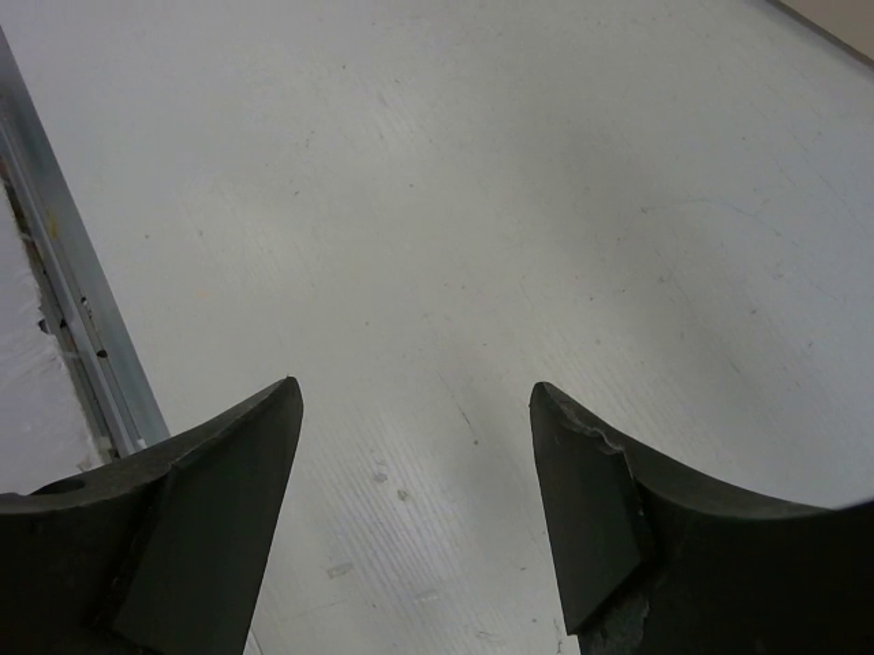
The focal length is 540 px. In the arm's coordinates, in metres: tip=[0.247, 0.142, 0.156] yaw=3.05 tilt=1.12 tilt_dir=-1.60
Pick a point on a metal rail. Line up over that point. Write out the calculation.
Metal rail: at (55, 273)
Spot straight below the gripper: (461, 426)
Offset right in the image ≈ -0.268 m
Offset up in the image ≈ 0.099 m
Image right, in the arm's axes = (cos(yaw), sin(yaw)) = (cos(3.05), sin(3.05)) = (-0.996, 0.091)
Image up, in the arm's axes = (-sin(yaw), cos(yaw)) = (-0.091, -0.996)
Move = offset right * image right + offset up * image up = -0.268 * (-0.996, 0.091) + 0.099 * (-0.091, -0.996) = (0.258, -0.123) m
Target = tip + move = (0.247, 0.142) + (0.258, -0.123) = (0.505, 0.019) m
Distance to move = sqrt(0.258^2 + (-0.123)^2) = 0.286 m
Already lined up (within 0.02 m)? 0.286 >= 0.02, so no
